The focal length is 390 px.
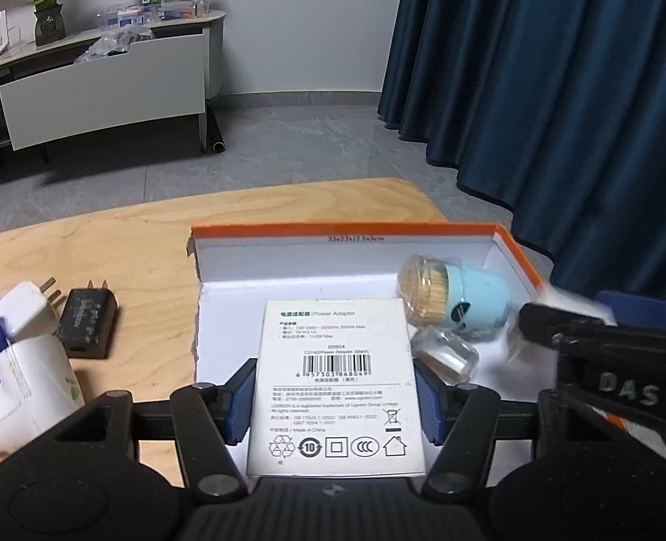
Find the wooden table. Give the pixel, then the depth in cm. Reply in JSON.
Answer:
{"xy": [128, 246], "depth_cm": 28.8}

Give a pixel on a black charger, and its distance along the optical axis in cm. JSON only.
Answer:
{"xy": [87, 322], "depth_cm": 20.9}

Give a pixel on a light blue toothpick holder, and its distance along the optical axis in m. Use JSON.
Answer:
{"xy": [459, 295], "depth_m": 0.209}

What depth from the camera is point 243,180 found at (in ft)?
3.580

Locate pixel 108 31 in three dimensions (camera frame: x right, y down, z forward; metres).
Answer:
(-0.628, -0.674, 0.811)

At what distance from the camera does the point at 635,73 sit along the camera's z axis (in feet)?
1.904

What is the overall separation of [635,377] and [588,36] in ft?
3.219

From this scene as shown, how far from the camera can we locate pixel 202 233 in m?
0.239

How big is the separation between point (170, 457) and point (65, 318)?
0.375 ft

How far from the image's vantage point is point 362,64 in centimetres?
151.7

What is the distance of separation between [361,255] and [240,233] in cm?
8.3

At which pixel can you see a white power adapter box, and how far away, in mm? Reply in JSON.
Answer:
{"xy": [335, 371], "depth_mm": 122}

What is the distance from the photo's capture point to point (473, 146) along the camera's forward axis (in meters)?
1.110

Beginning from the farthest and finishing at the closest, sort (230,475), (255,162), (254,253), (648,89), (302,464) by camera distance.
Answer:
1. (255,162)
2. (648,89)
3. (254,253)
4. (302,464)
5. (230,475)

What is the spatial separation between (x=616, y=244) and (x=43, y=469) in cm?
100.8

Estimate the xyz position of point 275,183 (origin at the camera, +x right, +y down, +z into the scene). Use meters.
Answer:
(-0.165, -0.249, 1.096)

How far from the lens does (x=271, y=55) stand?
1.377 m

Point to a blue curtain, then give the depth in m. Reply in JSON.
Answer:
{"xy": [600, 103], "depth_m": 0.703}

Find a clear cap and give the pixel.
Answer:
(446,358)

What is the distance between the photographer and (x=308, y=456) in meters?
0.104

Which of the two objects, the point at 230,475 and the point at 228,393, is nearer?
the point at 230,475

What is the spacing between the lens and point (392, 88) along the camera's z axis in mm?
1398
